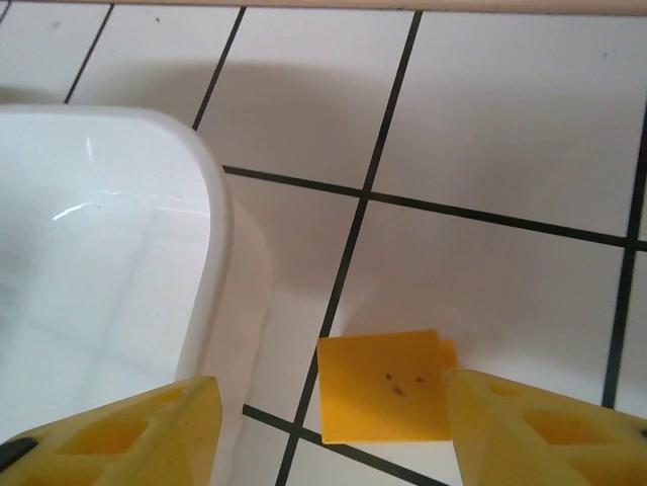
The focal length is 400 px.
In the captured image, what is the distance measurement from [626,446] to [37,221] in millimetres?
242

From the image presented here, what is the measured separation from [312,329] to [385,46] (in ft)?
0.451

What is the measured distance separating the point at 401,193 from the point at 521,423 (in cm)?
11.5

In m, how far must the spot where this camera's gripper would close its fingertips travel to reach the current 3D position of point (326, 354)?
0.035

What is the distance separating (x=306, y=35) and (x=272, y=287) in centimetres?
13.1

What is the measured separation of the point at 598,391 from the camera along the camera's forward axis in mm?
132

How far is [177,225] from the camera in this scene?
18.8cm

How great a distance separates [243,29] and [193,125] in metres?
0.061

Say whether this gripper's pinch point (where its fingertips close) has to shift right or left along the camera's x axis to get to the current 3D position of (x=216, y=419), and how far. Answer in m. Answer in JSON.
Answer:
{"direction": "left", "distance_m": 0.027}

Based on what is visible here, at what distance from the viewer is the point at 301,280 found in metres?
0.170

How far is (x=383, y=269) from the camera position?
0.532 ft

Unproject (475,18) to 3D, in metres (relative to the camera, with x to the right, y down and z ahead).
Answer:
(0.070, -0.105, 0.182)

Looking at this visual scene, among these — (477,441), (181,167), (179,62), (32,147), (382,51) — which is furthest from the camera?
(179,62)

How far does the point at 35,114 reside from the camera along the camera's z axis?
0.481 ft

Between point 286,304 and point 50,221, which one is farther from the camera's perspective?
point 50,221

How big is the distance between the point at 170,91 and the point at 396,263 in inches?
6.28

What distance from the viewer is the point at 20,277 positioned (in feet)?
0.661

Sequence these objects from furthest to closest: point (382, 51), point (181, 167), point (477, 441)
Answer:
point (382, 51) → point (181, 167) → point (477, 441)

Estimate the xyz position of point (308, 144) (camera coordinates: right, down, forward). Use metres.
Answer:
(-0.007, -0.048, 0.188)

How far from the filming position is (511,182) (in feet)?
0.518

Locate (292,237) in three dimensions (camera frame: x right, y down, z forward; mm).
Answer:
(-13, -4, 177)

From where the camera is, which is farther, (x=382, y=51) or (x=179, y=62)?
(x=179, y=62)

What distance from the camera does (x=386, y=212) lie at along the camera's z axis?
0.168 metres

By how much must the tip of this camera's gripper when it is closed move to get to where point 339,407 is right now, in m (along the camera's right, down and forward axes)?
(0.003, 0.015, 0.030)

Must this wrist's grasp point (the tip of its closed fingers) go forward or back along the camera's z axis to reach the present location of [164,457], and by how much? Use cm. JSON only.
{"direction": "back", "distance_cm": 2.9}

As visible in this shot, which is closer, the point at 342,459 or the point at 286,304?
the point at 342,459

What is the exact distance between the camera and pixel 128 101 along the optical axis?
0.747 ft
